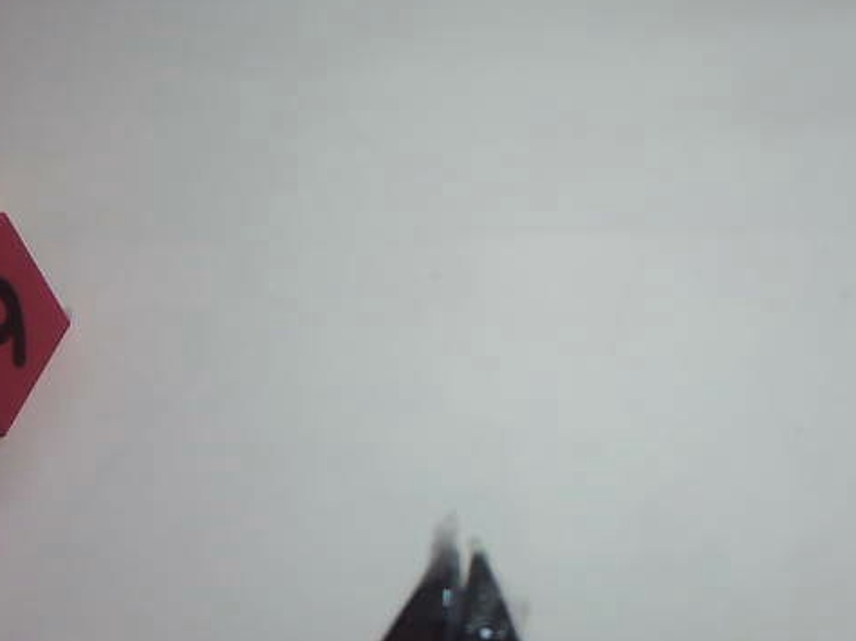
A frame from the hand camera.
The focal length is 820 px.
Left/right offset of the red block with respect to the end effector?
1: right 16.5 cm
2: left 16.5 cm
2
how far do the fingers have to go forward to get to the red block
1: 15.0 cm
2: 69.2 cm
3: 32.2 cm
4: 7.0 cm
1
